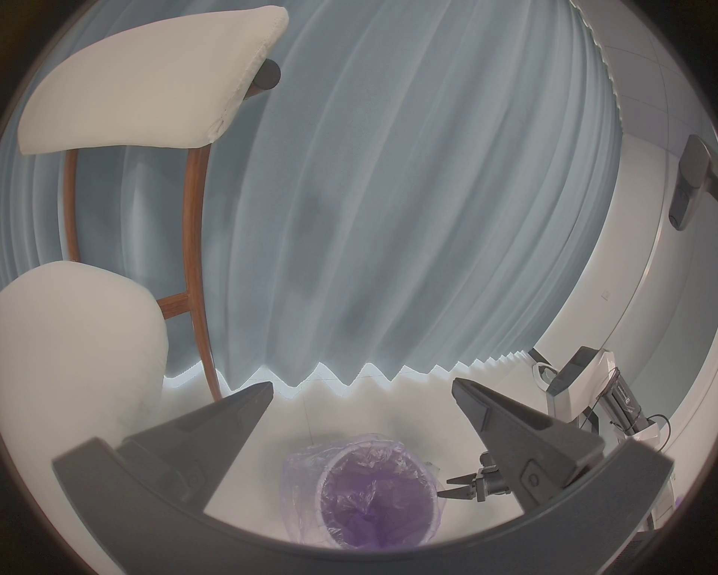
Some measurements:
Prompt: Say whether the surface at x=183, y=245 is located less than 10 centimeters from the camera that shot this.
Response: No.

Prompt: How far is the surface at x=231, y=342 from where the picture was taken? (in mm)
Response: 394 millimeters from the camera.

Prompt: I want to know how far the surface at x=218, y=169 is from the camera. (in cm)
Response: Roughly 25.2 centimeters from the viewpoint.

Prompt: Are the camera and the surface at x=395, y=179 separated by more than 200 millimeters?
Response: Yes.

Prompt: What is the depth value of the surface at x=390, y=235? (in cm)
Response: Maybe 47.9 centimeters.

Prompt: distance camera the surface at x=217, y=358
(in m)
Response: I'd say 0.461 meters.

